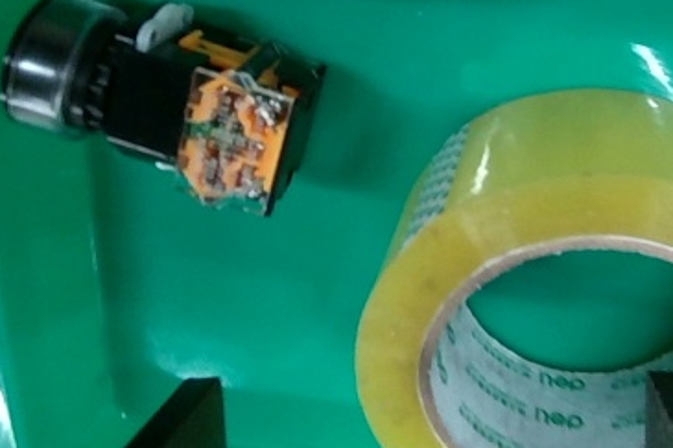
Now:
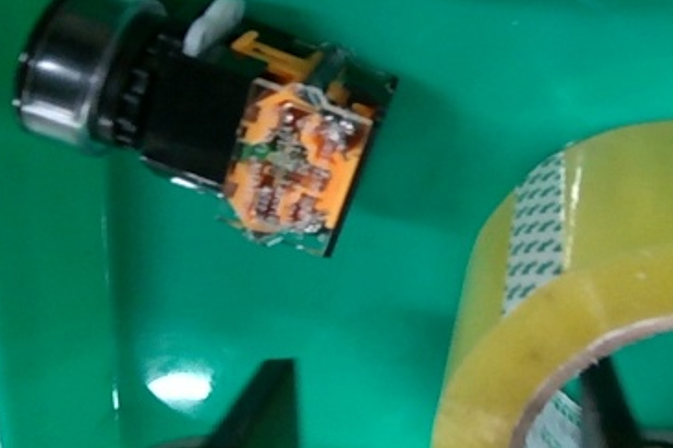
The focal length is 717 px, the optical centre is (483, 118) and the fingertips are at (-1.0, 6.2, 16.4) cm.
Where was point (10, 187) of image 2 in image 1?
[3, 170]
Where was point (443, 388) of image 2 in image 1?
[360, 317]
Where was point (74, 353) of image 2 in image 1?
[69, 316]
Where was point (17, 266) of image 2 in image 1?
[14, 237]
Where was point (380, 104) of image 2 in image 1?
[305, 86]
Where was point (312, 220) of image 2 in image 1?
[253, 185]
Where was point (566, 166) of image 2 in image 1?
[469, 133]
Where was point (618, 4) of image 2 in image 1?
out of view
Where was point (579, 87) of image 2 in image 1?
[484, 68]
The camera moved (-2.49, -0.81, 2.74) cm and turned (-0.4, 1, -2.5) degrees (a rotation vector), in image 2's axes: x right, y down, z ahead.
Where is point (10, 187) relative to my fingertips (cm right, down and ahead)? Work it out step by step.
Same point in image 1: (3, 170)
Lens distortion: small
With the camera's turn undone = (3, 170) rotated by (0.4, -1, 2.5) degrees = (-17, 144)
Parallax in y = 144 - 187 = -43 px
Pixels from centre = 144 - 118 = 26 px
Depth = (focal length * move down - pixels from centre * move ahead) / parallax = (717 * (-0.81) - 26 * 2.74) / (-43) = (-580.77 - 71.24) / (-43) = -652.01 / (-43) = 15.2 cm
Right of the camera: about -10.2 cm
Down from the camera: about 1.5 cm
Offset = (right, down, depth) - fingertips = (-10.2, 1.5, 15.2) - (-1.0, 6.2, 16.4) = (-9.2, -4.7, -1.2) cm
Between the fingers? no
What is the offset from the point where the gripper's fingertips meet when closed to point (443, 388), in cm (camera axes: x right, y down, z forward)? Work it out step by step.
Same point in image 1: (360, 317)
Lens distortion: small
With the camera's turn undone = (360, 317) rotated by (0.4, -1, 2.5) degrees = (339, 306)
Parallax in x = 339 - 443 = -104 px
Pixels from centre = 339 - 483 = -144 px
Depth = (focal length * move right - pixels from centre * move ahead) / parallax = (717 * (-2.49) - (-144) * 2.74) / (-104) = (-1785.33 - (-394.56)) / (-104) = -1390.77 / (-104) = 13.4 cm
Right of the camera = (x - centre x) * depth / focal length = (443 - 483) * 13.4 / 717 = -0.7 cm
Down from the camera = (y - centre y) * depth / focal length = (388 - 118) * 13.4 / 717 = 5.0 cm
Offset = (right, down, depth) - fingertips = (-0.7, 5.0, 13.4) - (-1.0, 6.2, 16.4) = (0.3, -1.2, -3.0) cm
Between the fingers? maybe
